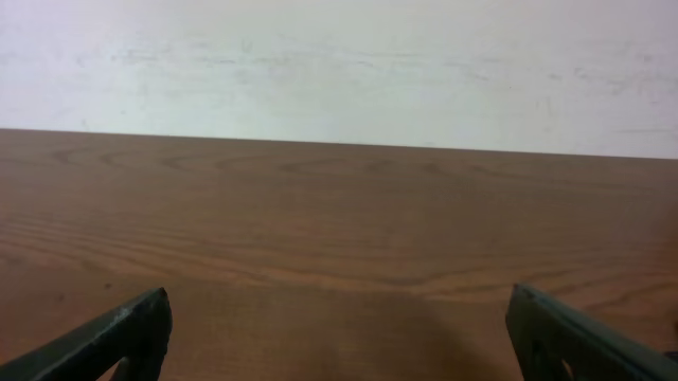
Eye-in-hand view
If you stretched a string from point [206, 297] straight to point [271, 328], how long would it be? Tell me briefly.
From point [206, 297] to point [271, 328] it is 7.3 centimeters.
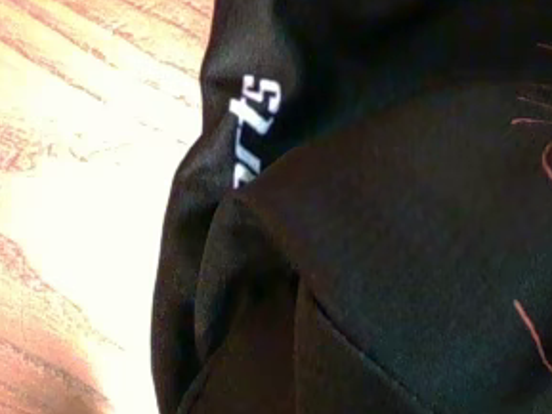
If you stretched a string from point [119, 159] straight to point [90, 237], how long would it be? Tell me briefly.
From point [119, 159] to point [90, 237] it is 2.4 centimeters.
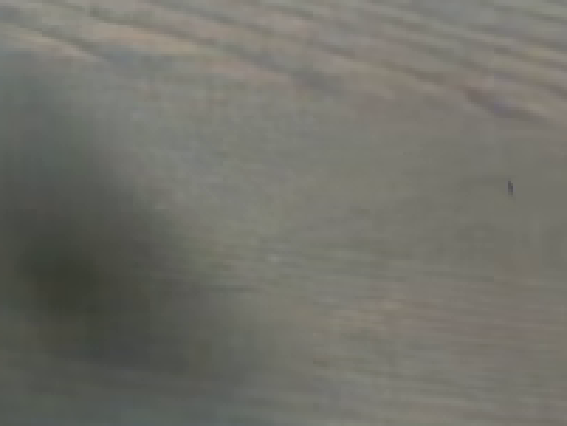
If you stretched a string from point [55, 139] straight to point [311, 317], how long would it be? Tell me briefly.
From point [55, 139] to point [311, 317] it is 12.1 centimeters.
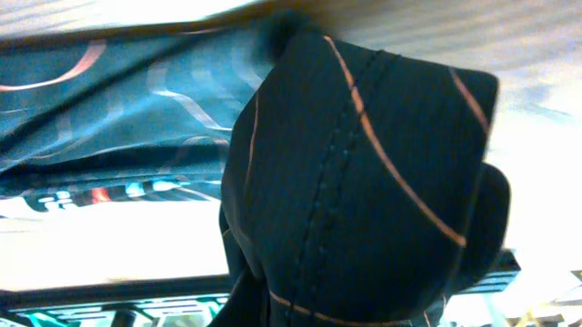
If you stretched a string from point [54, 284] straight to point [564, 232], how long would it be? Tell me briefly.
From point [54, 284] to point [564, 232] it is 55.8 centimeters.
